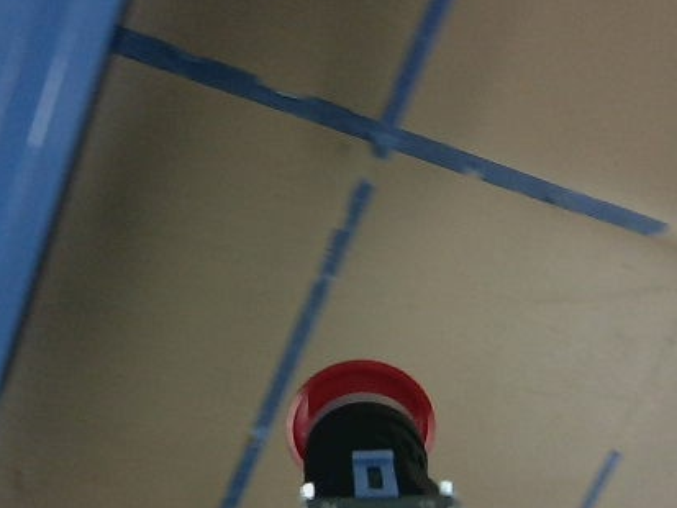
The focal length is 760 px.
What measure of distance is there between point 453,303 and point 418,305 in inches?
0.70

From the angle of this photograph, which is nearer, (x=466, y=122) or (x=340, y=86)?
(x=340, y=86)

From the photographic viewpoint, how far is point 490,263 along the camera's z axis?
1.164 feet

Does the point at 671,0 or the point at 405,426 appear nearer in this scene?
the point at 405,426

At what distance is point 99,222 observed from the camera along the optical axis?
285 millimetres

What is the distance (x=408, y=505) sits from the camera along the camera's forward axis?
0.441ft

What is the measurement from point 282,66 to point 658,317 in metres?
0.243

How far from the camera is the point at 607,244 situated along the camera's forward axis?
0.375 m

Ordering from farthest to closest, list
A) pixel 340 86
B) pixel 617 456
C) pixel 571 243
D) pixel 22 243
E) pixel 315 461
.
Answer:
pixel 617 456 → pixel 571 243 → pixel 340 86 → pixel 22 243 → pixel 315 461

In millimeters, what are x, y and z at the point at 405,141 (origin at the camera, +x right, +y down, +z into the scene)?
(28, -47, 320)

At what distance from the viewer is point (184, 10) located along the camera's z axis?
0.272 metres

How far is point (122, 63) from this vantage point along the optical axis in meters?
0.269

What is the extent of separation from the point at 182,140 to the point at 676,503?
372 millimetres

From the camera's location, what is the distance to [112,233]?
11.34 inches

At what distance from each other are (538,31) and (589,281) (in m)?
0.125

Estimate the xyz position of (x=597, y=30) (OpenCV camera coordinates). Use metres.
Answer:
(0.111, -0.096, 0.334)

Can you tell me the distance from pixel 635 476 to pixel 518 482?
0.264ft

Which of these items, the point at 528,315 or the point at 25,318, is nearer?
the point at 25,318

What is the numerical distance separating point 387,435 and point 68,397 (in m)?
0.185

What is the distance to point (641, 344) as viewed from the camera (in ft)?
1.330

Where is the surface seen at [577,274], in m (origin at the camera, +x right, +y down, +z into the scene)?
(0.116, 0.010, 0.374)

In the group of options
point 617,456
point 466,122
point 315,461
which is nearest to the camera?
point 315,461

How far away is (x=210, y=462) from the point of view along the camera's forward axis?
338mm
